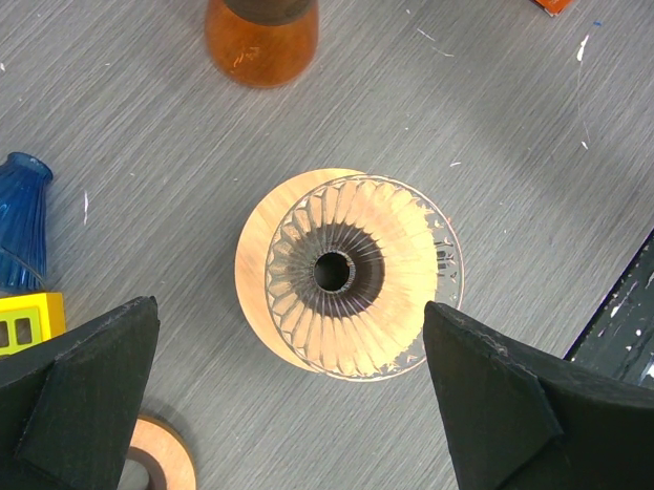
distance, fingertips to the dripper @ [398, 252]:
13.6 cm
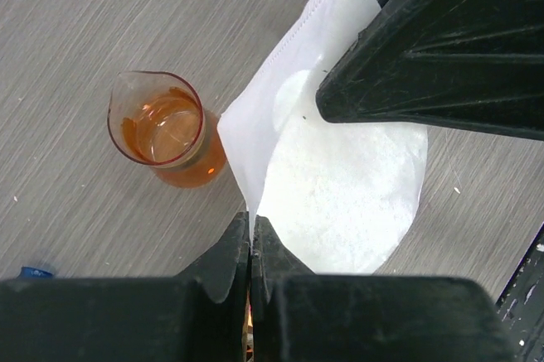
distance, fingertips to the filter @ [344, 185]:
4.2 cm
